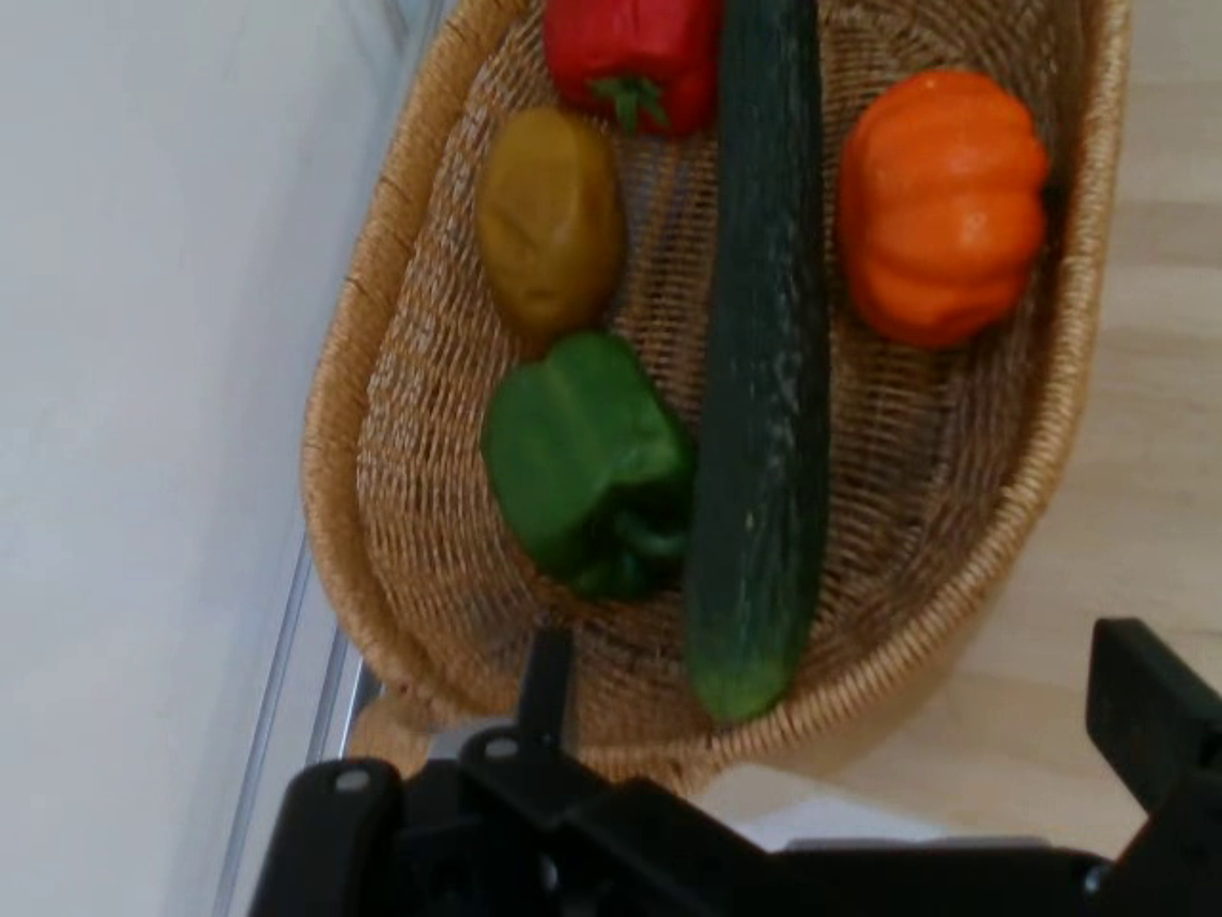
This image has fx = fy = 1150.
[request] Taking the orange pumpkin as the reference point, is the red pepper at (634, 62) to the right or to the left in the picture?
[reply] left
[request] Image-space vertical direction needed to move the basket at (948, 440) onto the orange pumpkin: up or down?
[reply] up
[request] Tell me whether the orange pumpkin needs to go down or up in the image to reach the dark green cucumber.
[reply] down
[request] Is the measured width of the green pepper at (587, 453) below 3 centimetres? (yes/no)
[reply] no
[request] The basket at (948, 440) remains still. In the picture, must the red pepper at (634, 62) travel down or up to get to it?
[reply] down
